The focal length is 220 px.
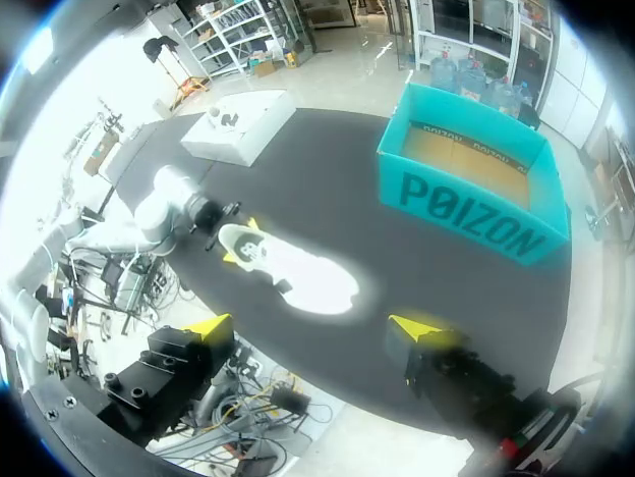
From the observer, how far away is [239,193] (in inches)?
23.00

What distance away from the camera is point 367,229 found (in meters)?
0.45

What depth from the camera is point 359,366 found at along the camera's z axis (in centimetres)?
34.7

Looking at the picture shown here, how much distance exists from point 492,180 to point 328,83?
2.44m

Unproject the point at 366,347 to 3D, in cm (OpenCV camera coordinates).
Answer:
(9.3, 20.2, 35.9)

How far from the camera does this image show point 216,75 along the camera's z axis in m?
3.51

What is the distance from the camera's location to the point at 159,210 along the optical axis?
0.45m

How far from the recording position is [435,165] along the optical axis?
45.2 cm

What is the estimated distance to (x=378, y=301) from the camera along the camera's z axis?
386 mm

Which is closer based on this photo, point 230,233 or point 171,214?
point 230,233

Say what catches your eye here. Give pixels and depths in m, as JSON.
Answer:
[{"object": "sneaker", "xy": [293, 274], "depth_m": 0.375}, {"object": "teal box", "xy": [472, 224], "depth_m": 0.332}]

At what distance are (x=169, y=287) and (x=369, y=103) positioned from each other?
2527 mm

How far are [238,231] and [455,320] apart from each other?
475mm

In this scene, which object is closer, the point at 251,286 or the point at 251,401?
the point at 251,286

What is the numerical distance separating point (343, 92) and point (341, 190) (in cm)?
209.1

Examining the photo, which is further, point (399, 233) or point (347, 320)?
point (399, 233)

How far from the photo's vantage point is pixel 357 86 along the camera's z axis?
1950 mm

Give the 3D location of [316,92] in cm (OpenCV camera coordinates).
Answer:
(0.4, -167.8, 206.0)
